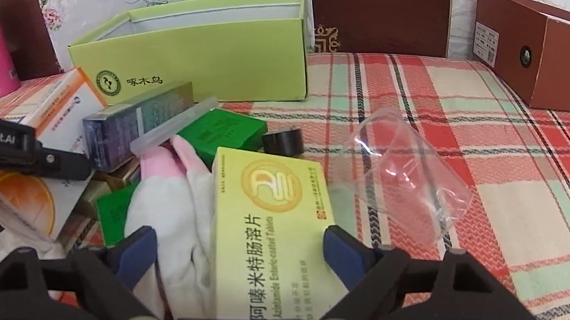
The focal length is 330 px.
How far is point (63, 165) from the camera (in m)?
0.187
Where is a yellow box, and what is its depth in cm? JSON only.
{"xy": [273, 205], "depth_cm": 15.2}
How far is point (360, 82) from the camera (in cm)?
35.5
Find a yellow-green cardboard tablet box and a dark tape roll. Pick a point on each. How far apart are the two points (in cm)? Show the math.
Yellow-green cardboard tablet box: at (238, 46), depth ~ 31.1 cm
Dark tape roll: at (285, 143), depth ~ 24.4 cm
Offset across the image ~ 10.3 cm
Depth offset = 31.1 - 24.4 = 6.7 cm
Total distance = sqrt(offset across the image**2 + depth offset**2) = sqrt(10.3**2 + 6.7**2) = 12.3 cm
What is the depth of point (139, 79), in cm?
35.9
